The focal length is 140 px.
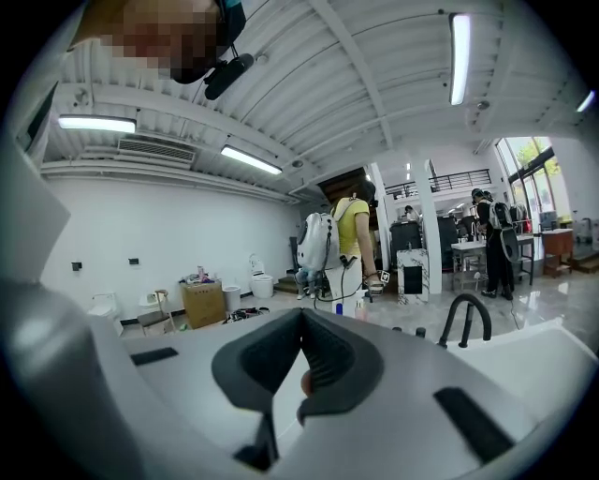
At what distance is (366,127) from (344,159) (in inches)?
35.18

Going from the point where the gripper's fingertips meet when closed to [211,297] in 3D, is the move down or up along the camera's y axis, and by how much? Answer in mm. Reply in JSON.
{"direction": "down", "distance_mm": 824}

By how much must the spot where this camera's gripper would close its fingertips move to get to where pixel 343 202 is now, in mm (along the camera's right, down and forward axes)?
(322, -340, 942)

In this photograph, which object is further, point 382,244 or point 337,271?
point 382,244

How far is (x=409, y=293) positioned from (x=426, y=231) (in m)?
1.115

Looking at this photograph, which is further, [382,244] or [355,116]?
[382,244]

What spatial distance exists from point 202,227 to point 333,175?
10.302 feet

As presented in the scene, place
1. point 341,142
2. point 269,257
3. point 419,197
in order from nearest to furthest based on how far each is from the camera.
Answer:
point 419,197 < point 341,142 < point 269,257

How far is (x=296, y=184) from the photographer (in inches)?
146.38

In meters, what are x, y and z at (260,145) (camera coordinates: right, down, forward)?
(-0.700, -1.556, 2.027)

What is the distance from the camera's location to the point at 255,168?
2876mm

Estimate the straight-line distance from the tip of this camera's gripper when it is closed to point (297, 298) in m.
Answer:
2.916

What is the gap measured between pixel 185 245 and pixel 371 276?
3040mm

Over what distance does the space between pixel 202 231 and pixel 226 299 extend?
1458 mm

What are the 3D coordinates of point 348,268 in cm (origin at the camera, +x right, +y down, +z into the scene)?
(32.7, 20.4, 98.0)

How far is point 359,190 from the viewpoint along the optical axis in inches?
41.89

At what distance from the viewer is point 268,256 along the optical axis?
378.8 centimetres

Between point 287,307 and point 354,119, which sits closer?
point 354,119

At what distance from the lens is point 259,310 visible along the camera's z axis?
2242 millimetres

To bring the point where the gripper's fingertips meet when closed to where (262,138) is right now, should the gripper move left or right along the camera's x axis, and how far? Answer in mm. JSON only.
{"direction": "left", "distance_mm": 639}

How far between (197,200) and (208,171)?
0.693 m

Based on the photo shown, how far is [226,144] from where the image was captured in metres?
1.655

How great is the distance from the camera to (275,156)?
2.558 meters

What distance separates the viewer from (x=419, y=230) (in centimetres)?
237.3

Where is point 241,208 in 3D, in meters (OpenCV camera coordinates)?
(-1.521, -0.785, 3.306)

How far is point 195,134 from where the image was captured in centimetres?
154.2

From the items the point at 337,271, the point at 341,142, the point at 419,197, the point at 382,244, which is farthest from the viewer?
the point at 382,244
